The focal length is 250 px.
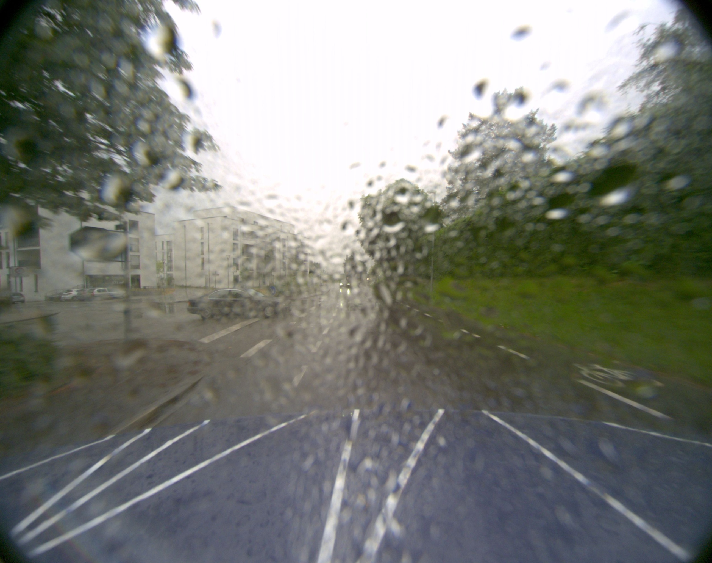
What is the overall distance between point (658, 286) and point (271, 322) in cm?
1265

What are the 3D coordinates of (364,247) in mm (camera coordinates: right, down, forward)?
(956, -5255, 35583)

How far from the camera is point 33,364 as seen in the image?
3690 mm

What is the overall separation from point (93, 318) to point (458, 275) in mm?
22483

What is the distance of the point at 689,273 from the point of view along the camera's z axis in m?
6.28

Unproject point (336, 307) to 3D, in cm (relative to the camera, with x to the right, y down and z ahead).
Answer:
(-135, 148, 1603)

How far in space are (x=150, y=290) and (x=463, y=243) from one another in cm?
4348

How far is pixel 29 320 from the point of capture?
1363cm

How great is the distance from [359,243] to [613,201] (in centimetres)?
3000

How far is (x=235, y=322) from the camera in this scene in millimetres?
11193

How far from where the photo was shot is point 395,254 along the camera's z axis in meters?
34.5

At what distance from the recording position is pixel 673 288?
6.35m

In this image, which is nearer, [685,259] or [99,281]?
[685,259]

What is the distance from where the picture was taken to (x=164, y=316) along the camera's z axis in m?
14.0

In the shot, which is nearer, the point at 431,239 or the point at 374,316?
the point at 374,316

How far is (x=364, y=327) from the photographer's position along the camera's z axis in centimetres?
882

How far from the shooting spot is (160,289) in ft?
131

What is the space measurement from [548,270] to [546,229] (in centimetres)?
170

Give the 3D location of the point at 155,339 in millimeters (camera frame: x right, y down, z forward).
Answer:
(-6740, 1838, 8362)

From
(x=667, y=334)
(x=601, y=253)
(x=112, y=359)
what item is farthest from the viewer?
(x=601, y=253)

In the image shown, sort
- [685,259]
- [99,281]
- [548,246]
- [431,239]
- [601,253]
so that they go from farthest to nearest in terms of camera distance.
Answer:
[99,281], [431,239], [548,246], [601,253], [685,259]

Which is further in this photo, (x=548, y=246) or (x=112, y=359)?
(x=548, y=246)

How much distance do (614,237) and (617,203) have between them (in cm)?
102
